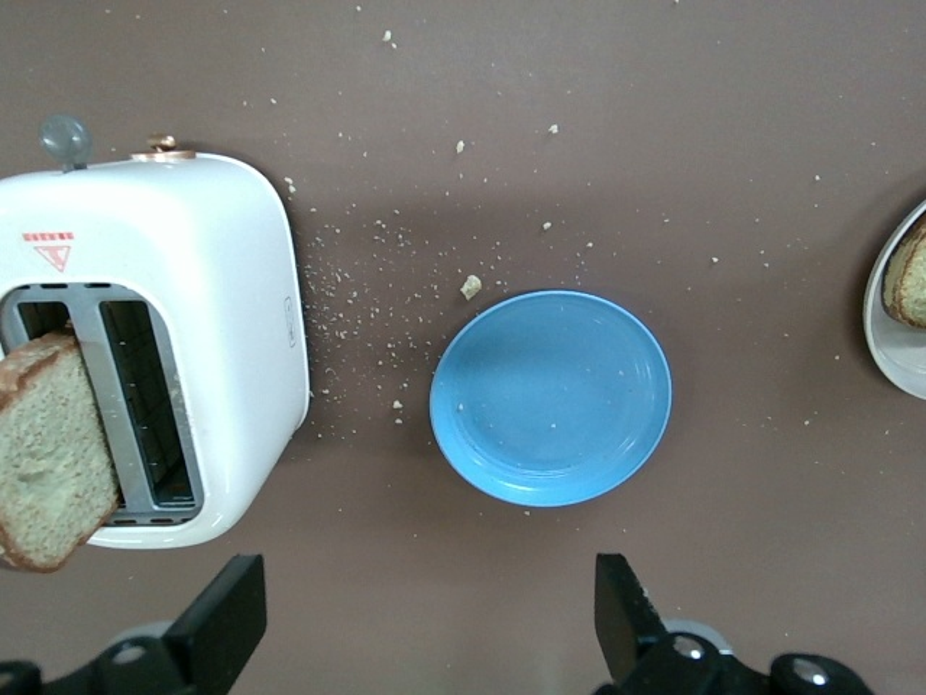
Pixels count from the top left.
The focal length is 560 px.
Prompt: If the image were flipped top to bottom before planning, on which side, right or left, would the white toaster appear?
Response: Left

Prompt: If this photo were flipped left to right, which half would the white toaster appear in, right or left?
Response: Right

